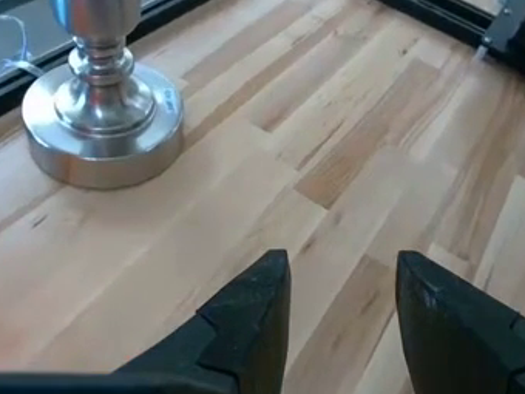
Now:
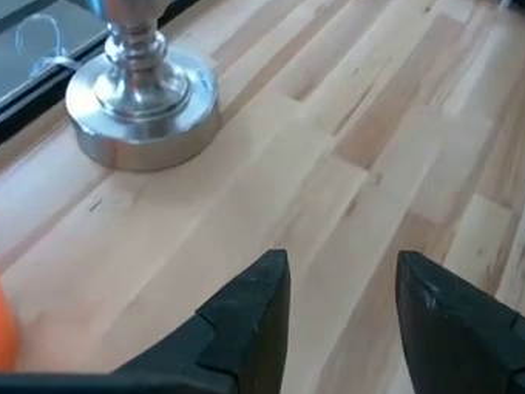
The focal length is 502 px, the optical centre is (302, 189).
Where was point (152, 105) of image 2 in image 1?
[112, 123]
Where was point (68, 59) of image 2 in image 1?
[31, 65]
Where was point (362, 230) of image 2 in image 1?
[315, 271]
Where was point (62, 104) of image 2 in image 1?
[17, 111]
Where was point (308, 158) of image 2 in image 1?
[268, 191]
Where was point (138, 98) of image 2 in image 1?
[98, 114]
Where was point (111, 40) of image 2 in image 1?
[76, 53]
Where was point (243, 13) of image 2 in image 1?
[220, 36]
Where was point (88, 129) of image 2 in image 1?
[42, 140]
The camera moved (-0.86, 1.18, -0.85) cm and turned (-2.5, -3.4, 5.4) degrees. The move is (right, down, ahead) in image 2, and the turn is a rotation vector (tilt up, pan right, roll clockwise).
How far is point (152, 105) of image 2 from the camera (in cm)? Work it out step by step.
In image 1: (112, 123)
Lens distortion: small
Corrected for the turn = (112, 123) rotated by (2.5, 3.4, -5.4) degrees = (138, 119)
Parallax in x = 138 - 152 = -14 px
Pixels from centre = 138 - 302 = -164 px
Depth = (focal length · move right - pixels from centre · move ahead) / parallax = (502 · (-0.86) - (-164) · (-0.85)) / (-14) = (-431.72 - 139.4) / (-14) = -571.12 / (-14) = 40.8 cm
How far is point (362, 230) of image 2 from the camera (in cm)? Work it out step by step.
In image 1: (315, 271)
Lens distortion: small
Corrected for the turn = (315, 271) rotated by (2.5, 3.4, -5.4) degrees = (351, 246)
Parallax in y = 246 - 230 = 16 px
Pixels from centre = 246 - 189 = 57 px
Depth = (focal length · move down - pixels from centre · move ahead) / parallax = (502 · 1.18 - 57 · (-0.85)) / 16 = (592.36 - (-48.45)) / 16 = 640.81 / 16 = 40.1 cm
